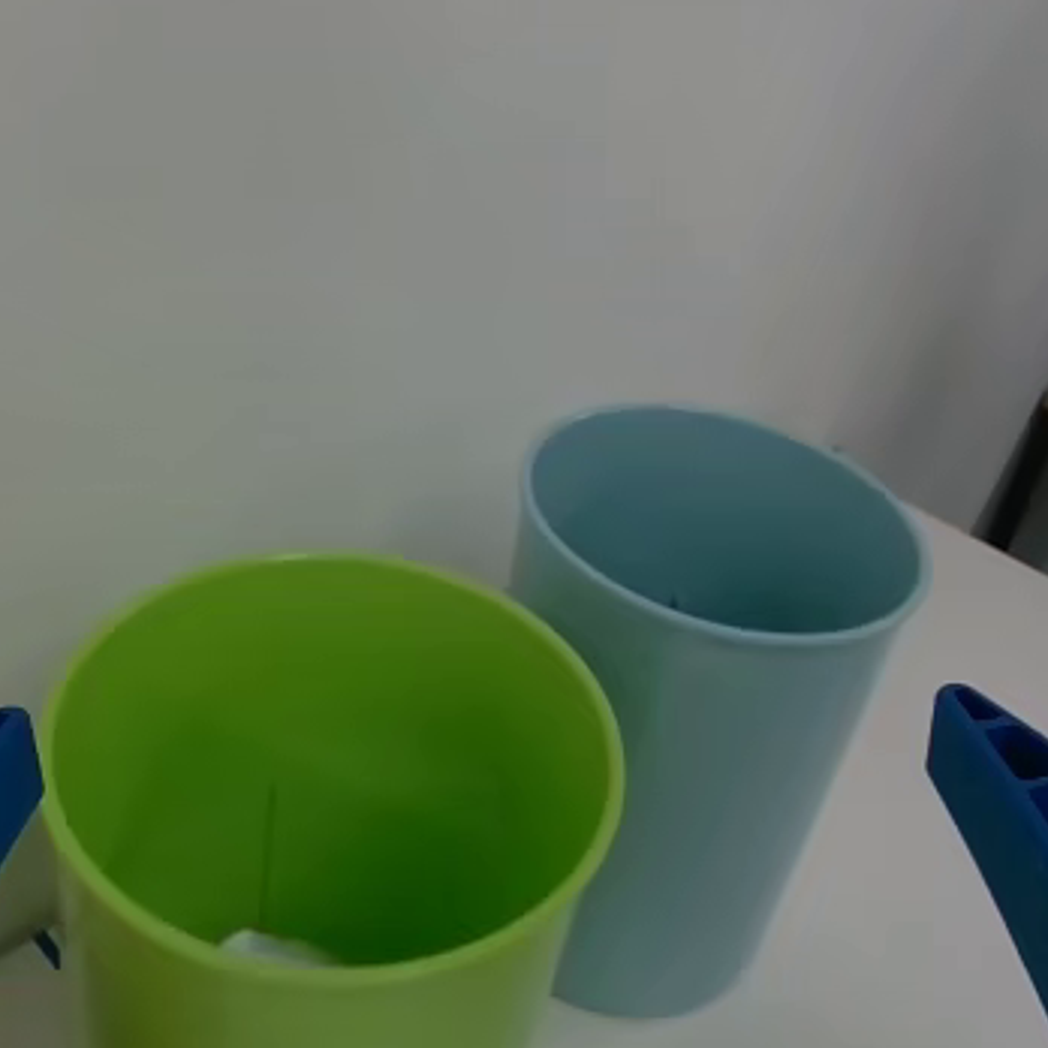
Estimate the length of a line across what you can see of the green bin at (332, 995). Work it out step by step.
True size ≈ 13.2 cm
Opposite edges: (67, 956), (558, 956)
Apparent size = 558 - 67 = 491 px
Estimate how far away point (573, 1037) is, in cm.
50.9
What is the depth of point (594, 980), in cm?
51.0
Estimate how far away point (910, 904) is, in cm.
59.6
